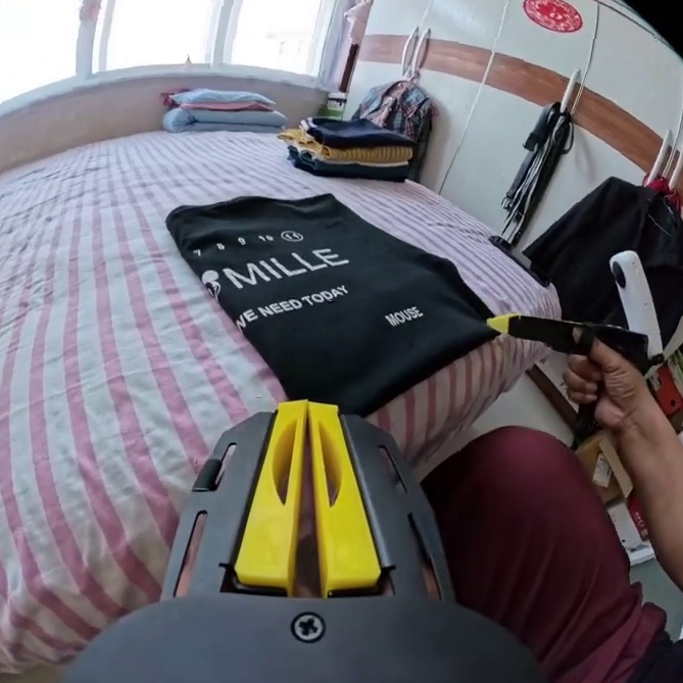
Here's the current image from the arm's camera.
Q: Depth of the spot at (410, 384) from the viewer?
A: 253 millimeters
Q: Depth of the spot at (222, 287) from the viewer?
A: 272 millimeters
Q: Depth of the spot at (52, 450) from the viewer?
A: 122 millimeters
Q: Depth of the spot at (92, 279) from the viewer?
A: 262 millimeters
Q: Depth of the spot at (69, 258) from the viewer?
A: 284 millimeters
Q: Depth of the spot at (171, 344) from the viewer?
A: 218 millimeters
